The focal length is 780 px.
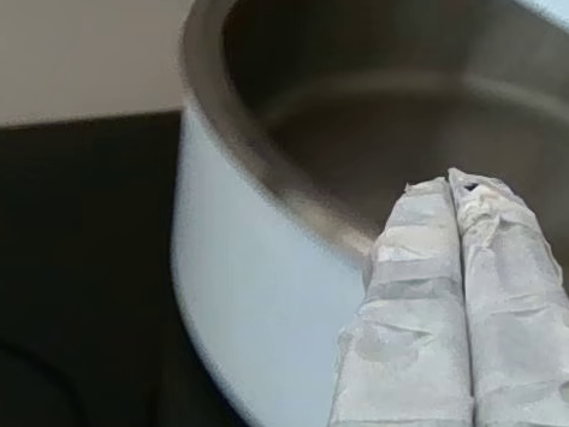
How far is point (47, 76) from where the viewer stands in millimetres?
467

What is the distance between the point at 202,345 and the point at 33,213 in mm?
119

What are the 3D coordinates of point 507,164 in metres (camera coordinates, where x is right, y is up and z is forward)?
(0.128, 0.028, 0.433)

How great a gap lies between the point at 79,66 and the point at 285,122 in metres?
0.148

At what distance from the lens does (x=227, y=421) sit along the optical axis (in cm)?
27.8

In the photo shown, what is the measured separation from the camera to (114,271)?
0.339m

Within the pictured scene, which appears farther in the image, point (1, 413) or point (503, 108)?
point (503, 108)

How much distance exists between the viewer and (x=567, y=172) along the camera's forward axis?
0.428m

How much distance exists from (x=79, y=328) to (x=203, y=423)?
0.066 meters

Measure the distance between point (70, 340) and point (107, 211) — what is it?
3.33 inches

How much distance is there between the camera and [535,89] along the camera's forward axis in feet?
1.494

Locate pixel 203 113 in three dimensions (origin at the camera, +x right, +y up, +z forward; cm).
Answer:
(-2.4, 3.1, 25.3)

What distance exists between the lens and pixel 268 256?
9.27 inches

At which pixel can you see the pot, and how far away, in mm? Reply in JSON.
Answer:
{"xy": [246, 309], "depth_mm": 255}

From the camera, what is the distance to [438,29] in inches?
17.52

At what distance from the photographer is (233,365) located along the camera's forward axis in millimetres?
272

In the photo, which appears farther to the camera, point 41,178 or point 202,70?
point 41,178
